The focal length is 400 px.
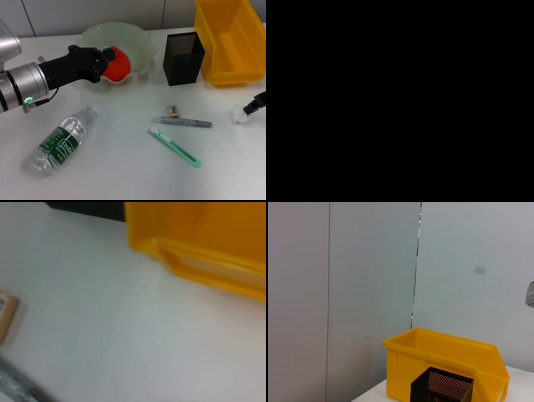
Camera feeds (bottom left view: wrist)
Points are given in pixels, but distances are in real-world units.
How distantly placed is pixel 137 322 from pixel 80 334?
0.036 metres

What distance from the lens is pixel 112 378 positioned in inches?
9.43

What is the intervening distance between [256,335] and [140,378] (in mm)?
69

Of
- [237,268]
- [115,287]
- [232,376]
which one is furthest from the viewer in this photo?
[115,287]

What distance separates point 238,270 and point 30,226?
15.5cm

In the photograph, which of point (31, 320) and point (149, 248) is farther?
point (31, 320)

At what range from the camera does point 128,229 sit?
17.9 cm

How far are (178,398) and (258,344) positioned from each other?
5.2 centimetres

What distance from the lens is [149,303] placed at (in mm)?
244

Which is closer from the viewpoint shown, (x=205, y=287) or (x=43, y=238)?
(x=205, y=287)

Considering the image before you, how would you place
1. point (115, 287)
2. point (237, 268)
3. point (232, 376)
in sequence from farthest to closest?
1. point (115, 287)
2. point (232, 376)
3. point (237, 268)

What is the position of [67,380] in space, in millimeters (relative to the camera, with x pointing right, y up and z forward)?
(-39, -47, 246)

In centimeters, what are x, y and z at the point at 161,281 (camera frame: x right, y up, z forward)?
(1.8, 1.3, 24.5)

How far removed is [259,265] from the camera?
17.4 centimetres

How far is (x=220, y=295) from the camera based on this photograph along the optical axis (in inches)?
9.27

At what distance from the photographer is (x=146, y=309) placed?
0.244 metres

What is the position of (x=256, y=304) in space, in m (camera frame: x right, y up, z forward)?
(0.068, -0.001, 0.230)

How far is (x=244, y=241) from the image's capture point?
0.776 feet

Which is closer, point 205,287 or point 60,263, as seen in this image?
point 205,287

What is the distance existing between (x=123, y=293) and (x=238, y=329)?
0.230 ft

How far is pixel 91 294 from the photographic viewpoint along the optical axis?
25.4 cm

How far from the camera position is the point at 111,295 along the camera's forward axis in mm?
251

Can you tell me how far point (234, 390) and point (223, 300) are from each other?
0.162 feet
